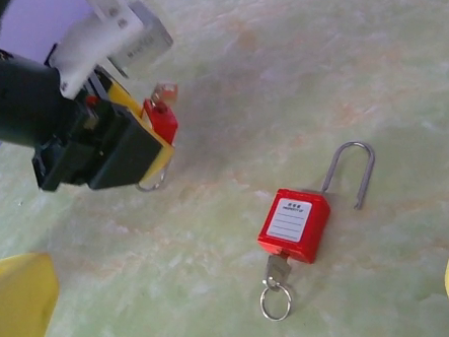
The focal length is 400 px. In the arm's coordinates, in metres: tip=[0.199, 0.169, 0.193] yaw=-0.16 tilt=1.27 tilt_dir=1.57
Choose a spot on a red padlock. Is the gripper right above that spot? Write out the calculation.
Red padlock: pixel (295, 226)
Where the gripper would land: below the picture
Gap right in the picture ≈ -0.045 m
Gap up in the picture ≈ 0.103 m
Picture right, in the arm's axes = (cos(yaw), sin(yaw)) = (cos(-0.16), sin(-0.16)) = (0.987, -0.159)
Picture up, in the arm's axes = (-sin(yaw), cos(yaw)) = (0.159, 0.987)
Move = gap right × picture right + gap up × picture up = -0.045 × (0.987, -0.159) + 0.103 × (0.159, 0.987) = (-0.028, 0.109) m
Target = tip + move = (0.199, 0.169) + (-0.028, 0.109) = (0.171, 0.278) m
Distance to move = √((-0.028)² + 0.109²) = 0.113 m
Lined up (within 0.02 m)? 0.113 ≥ 0.02, so no
